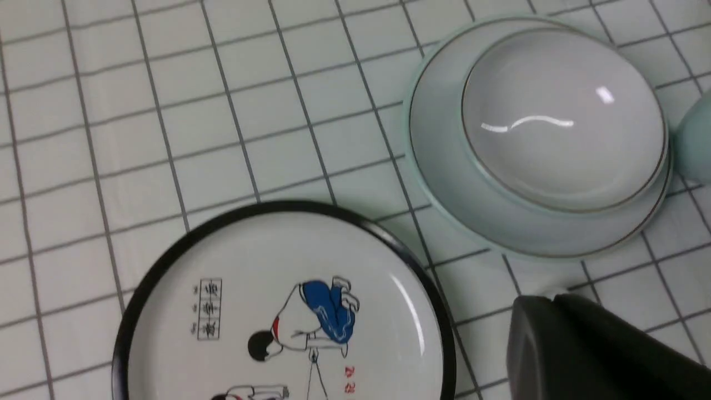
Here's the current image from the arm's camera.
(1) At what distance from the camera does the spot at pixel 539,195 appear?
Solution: About 30.4 centimetres
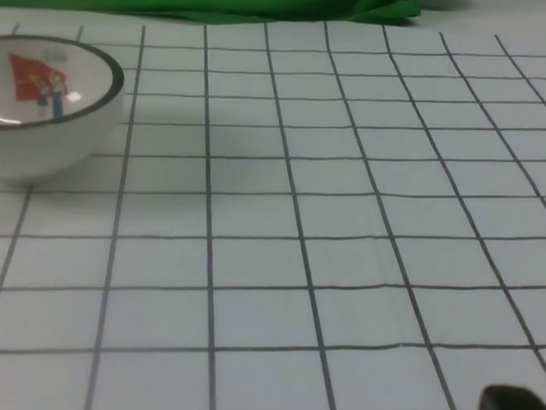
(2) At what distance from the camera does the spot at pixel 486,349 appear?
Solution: About 32.5 centimetres
